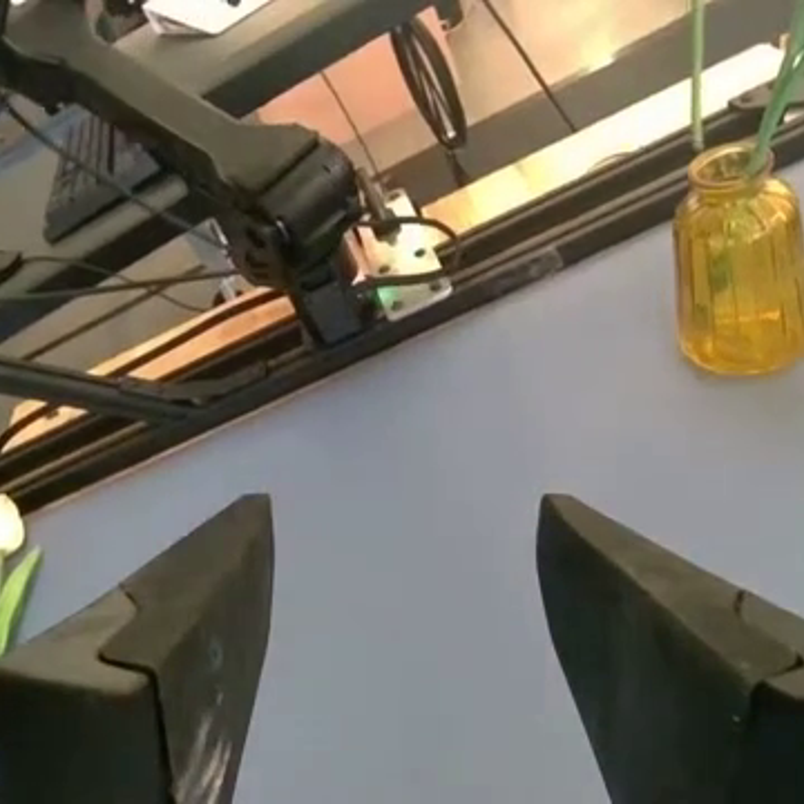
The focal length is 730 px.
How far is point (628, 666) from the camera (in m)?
0.077
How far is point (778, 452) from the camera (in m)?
0.338
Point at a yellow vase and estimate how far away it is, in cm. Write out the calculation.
Location: (740, 246)
Edge pixels: (739, 143), (749, 373)
Span in pixels = sqrt((749 - 739)^2 + (373 - 143)^2) = 230 px
Physical span: about 11.5 cm
Distance from the camera = focal length * physical span / span in pixels = 730 * 11.5 / 230 = 36.5 cm
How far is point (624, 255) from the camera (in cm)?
49.1
